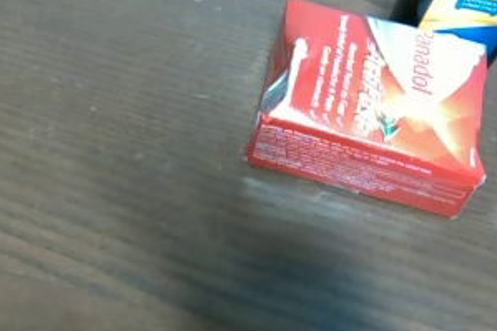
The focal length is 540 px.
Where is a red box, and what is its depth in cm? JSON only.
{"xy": [369, 112], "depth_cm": 20.0}
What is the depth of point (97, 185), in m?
0.214
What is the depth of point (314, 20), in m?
0.218
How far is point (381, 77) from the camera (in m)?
0.206
